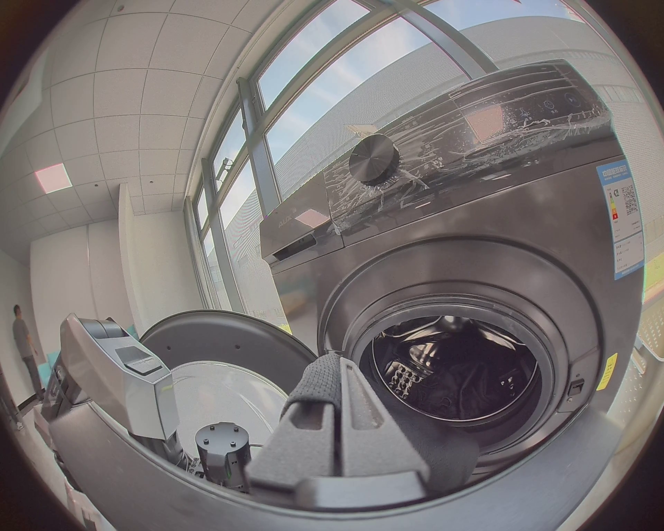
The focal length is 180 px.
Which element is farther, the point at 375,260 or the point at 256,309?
the point at 256,309

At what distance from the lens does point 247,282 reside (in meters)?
2.08

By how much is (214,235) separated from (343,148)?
91.44 inches

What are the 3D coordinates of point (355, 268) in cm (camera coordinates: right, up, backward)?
(3.1, -0.5, -24.3)

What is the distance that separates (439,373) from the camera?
388 millimetres

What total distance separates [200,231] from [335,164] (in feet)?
13.67

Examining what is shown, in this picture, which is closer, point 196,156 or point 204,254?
point 196,156

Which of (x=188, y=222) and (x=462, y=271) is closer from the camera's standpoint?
(x=462, y=271)

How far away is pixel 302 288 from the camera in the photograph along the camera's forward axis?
32.3cm

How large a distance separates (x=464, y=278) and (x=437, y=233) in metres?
0.06

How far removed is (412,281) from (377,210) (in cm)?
9.5

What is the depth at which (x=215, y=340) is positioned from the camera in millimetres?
252

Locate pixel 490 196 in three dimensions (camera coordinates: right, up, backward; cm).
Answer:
(14.7, 6.4, -12.6)

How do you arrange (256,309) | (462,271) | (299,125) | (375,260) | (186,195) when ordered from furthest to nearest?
(186,195), (256,309), (299,125), (375,260), (462,271)

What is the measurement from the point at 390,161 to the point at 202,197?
3986 millimetres

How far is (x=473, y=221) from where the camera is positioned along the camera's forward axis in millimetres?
143

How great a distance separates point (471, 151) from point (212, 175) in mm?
3366

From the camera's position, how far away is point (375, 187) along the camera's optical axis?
0.19 m

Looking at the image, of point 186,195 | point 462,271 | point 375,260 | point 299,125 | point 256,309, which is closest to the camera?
point 462,271

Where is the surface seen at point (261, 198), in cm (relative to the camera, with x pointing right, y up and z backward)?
(-55.2, 52.0, -128.8)

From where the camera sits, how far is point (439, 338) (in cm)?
46.3

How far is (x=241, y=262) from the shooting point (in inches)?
82.74

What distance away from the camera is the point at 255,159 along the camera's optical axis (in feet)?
4.26
